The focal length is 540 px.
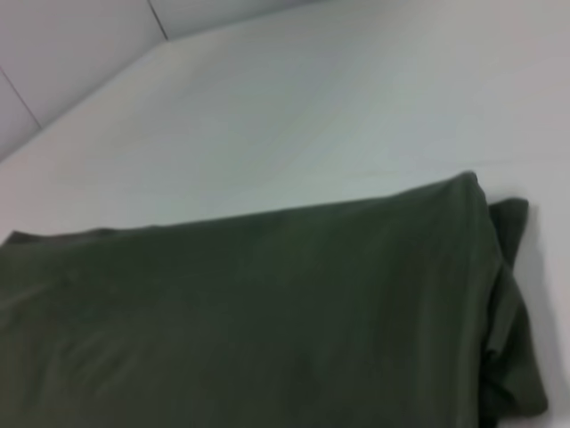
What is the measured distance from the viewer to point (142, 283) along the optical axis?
0.43 metres

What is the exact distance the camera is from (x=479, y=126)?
0.45 meters

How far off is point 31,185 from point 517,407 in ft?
2.32

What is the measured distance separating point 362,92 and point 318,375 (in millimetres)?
387

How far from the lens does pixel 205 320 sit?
0.36 metres

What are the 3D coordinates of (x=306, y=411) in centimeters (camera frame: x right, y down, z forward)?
(0.8, 10.1, 28.0)

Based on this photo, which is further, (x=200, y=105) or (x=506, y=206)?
(x=200, y=105)

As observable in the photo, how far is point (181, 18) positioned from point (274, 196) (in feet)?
2.68

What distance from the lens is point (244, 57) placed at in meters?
0.90

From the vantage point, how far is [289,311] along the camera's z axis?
1.123ft

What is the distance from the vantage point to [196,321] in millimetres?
363

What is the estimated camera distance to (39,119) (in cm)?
99.1

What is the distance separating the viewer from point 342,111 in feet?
1.91

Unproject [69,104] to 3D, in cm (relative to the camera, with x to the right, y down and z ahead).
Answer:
(-42.4, -21.1, 104.3)

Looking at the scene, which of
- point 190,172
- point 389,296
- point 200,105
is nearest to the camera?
point 389,296

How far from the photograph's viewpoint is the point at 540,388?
0.25m

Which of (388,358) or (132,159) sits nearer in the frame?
(388,358)

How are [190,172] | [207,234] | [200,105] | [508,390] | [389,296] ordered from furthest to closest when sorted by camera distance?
[200,105]
[190,172]
[207,234]
[389,296]
[508,390]

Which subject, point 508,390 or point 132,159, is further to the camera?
point 132,159

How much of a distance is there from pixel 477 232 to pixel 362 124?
24.2 cm

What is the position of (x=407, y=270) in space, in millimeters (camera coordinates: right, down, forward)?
(72, 34, 331)

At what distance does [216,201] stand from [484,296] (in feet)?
0.98

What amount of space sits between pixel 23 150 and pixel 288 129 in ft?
1.83
